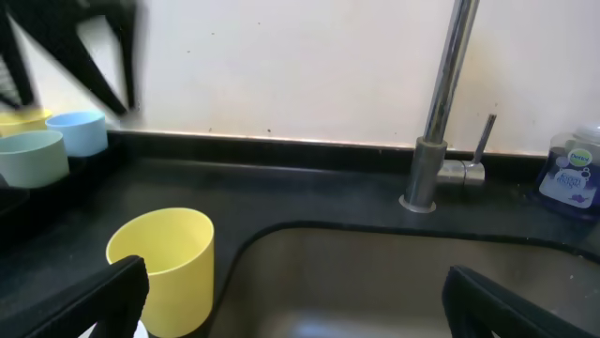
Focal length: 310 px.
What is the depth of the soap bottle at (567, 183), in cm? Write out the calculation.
Real span ~ 10.9 cm
Edges: (567, 133), (567, 214)
Apparent span = 214 - 133 = 81 px
Depth = focal length * real span / apparent span = 310 * 10.9 / 81 = 41.7 cm
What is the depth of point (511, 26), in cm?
40.5
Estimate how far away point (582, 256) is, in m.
0.346
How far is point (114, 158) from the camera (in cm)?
48.7
